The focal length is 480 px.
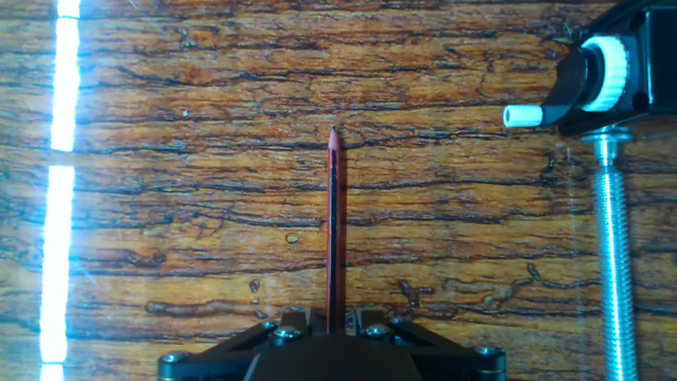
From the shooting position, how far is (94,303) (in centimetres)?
26.5

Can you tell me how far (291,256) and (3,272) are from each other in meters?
0.159

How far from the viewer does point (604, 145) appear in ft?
0.824

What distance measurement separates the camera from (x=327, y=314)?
0.869 feet

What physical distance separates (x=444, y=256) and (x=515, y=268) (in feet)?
0.131

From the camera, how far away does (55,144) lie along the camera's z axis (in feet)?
0.874

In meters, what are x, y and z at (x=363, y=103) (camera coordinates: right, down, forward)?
(0.012, -0.047, 0.270)

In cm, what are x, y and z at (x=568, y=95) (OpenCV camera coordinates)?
(10.3, -4.1, 21.9)

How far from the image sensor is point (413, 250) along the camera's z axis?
0.268 meters

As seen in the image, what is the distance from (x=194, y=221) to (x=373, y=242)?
0.101m

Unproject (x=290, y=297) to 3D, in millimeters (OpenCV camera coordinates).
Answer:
(-29, 62, 266)

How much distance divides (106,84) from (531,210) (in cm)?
24.8

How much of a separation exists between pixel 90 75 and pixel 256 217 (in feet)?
0.399

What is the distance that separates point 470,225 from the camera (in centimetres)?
26.9

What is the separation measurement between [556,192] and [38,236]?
0.949 ft

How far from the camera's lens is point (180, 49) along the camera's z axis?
0.882 ft

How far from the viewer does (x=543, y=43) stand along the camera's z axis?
272 mm

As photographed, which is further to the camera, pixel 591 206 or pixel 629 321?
pixel 591 206

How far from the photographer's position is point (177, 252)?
26.6cm
